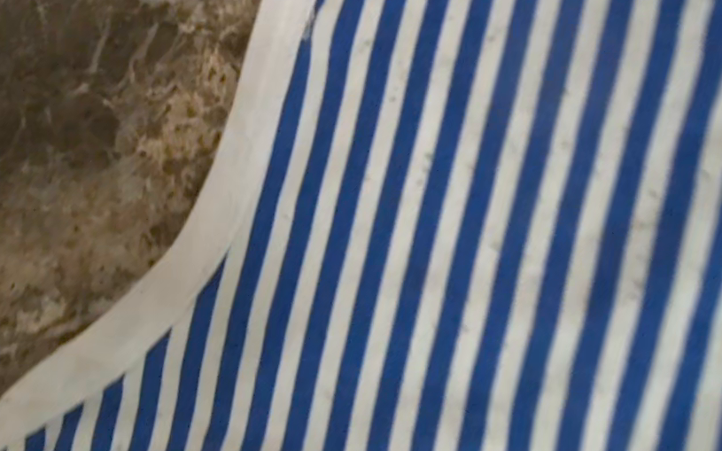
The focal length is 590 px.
**Question:** Looking at this photo, what's the depth of point (79, 154), in cm?
**Answer:** Somewhere near 14.7 cm.

**Question:** In this image, is point (225, 178) over 20 cm away from the camera? Yes or no?
**Answer:** No.

**Question:** Please tell me the depth of point (469, 380) as seen from the camera. Use cm.
**Answer:** The depth is 14.2 cm.

